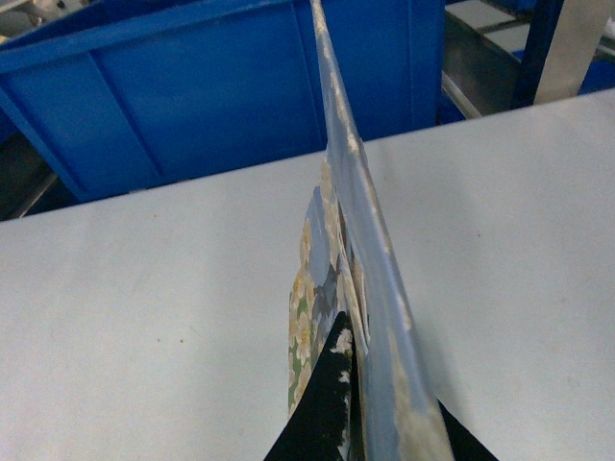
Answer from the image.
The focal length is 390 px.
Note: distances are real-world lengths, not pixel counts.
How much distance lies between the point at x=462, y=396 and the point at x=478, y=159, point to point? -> 19.6cm.
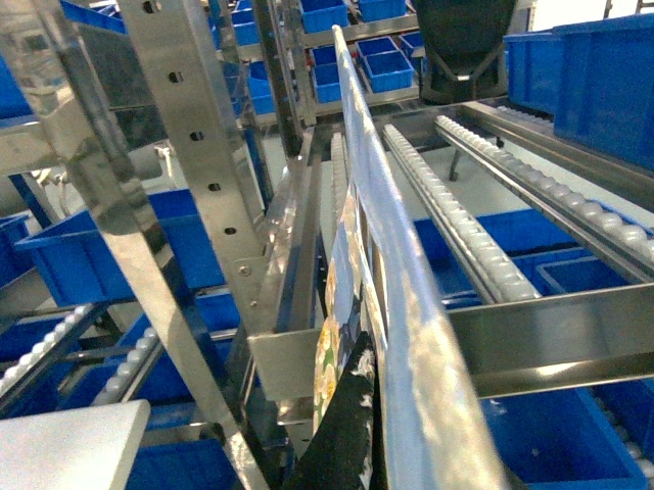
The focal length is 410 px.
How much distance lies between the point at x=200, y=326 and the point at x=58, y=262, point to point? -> 63.3cm.
